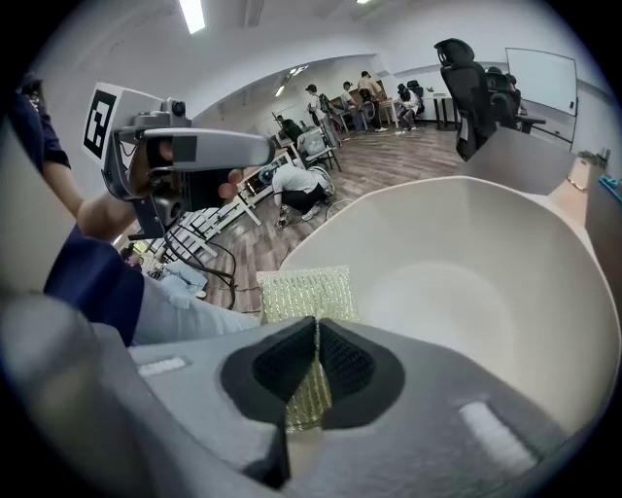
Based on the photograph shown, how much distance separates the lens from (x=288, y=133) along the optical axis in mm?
2301

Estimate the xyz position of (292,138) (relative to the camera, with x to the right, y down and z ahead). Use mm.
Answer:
(-414, -1955, 2352)

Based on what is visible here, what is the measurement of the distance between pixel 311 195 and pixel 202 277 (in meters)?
1.915

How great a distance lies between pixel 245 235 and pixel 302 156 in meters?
1.639

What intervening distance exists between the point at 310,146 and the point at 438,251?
244.7cm

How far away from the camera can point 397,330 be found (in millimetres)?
138

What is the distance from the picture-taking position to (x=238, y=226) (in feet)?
8.826

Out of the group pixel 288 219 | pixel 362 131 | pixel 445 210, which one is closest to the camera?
pixel 445 210

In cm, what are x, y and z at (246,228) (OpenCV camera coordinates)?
(-120.3, -29.6, 245.2)

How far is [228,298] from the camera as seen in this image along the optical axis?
4.878ft

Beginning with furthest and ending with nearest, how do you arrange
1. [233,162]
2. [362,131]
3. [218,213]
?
[362,131] > [218,213] > [233,162]

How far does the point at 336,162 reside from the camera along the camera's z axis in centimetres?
251.9

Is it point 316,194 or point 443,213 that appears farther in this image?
point 316,194

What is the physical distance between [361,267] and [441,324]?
0.115m

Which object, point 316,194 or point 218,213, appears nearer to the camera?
point 316,194

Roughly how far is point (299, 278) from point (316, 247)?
49 mm

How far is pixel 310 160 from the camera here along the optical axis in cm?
221.6

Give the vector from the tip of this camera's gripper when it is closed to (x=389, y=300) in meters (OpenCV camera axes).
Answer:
(0.100, 0.015, 0.059)

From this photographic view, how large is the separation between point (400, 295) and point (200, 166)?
238 millimetres

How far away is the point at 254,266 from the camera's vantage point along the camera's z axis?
65.01 inches

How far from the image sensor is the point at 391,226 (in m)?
0.171

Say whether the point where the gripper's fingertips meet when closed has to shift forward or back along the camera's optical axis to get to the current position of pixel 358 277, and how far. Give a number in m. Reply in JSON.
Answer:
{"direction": "forward", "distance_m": 0.074}

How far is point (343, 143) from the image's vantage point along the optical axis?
12.085ft

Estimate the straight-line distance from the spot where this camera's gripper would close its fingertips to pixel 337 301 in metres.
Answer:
0.029

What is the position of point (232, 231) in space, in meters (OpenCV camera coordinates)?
(-1.581, -0.250, 2.629)

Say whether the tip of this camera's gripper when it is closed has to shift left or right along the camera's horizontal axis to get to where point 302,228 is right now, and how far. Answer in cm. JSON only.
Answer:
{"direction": "left", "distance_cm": 13.4}

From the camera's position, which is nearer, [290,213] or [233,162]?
[233,162]
